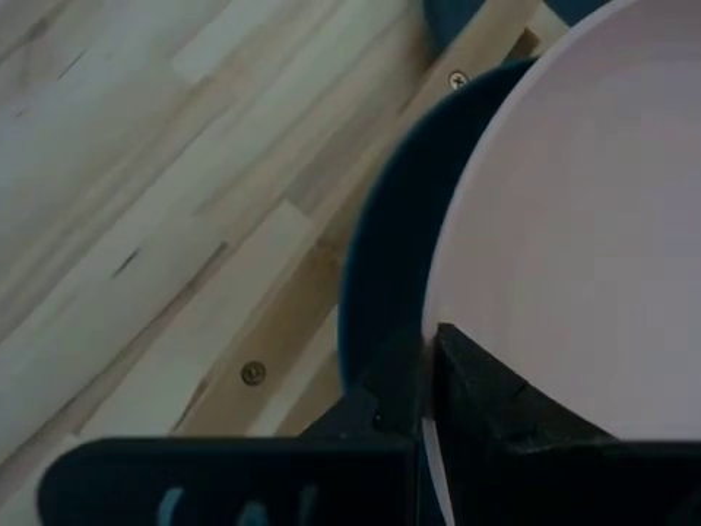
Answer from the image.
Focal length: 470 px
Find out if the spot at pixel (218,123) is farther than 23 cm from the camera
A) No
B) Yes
B
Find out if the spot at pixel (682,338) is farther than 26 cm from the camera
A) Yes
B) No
B
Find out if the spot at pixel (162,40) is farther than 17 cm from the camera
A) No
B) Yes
B
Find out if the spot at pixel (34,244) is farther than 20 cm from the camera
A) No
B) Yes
B
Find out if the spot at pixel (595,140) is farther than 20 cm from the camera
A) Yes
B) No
B
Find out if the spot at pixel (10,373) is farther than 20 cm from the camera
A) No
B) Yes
B
